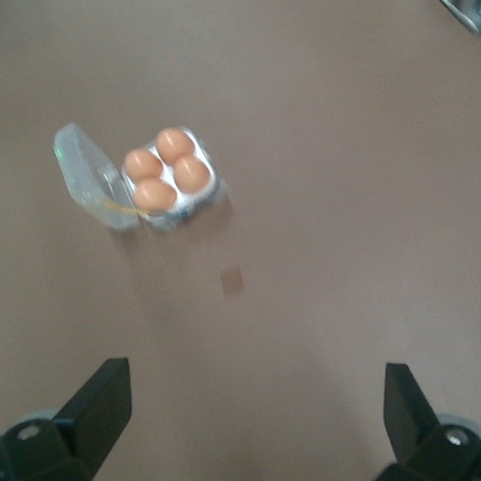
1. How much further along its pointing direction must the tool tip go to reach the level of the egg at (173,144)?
Roughly 0.35 m ahead of the tips.
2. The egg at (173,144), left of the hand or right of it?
Confirmed: left.
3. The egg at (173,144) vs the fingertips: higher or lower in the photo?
In the photo, the egg at (173,144) appears higher than the fingertips.
